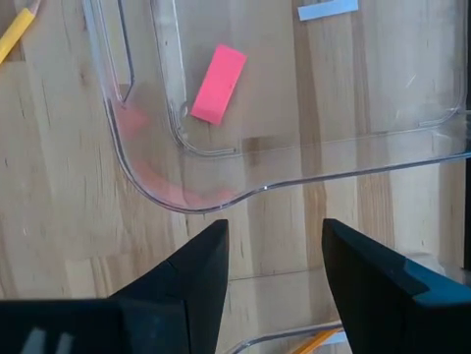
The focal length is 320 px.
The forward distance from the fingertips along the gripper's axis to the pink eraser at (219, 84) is 0.13 m.
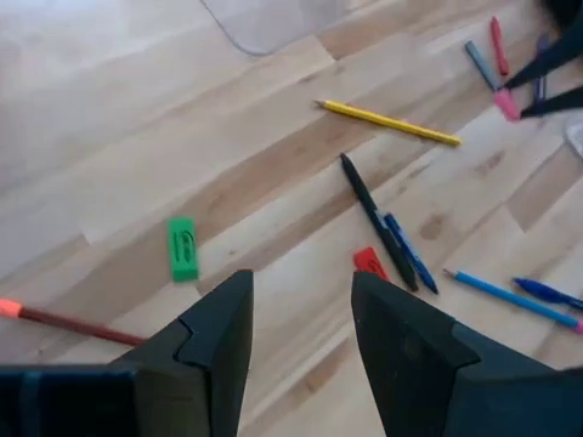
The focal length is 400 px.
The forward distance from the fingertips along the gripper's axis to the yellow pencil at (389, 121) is 0.31 m.
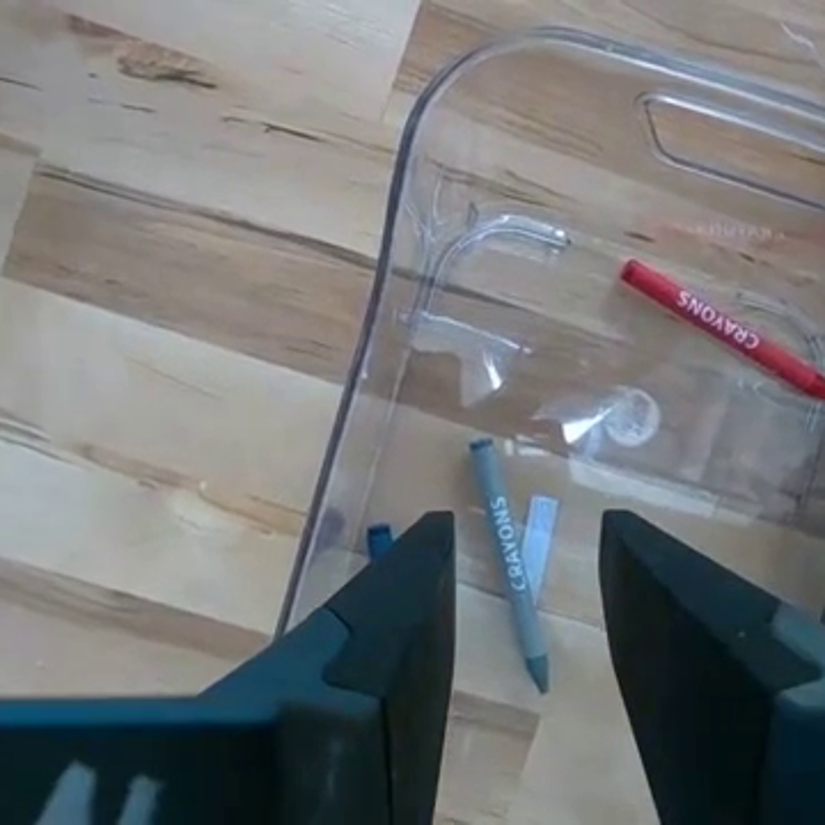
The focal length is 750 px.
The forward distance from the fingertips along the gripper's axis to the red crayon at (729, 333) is 0.15 m.
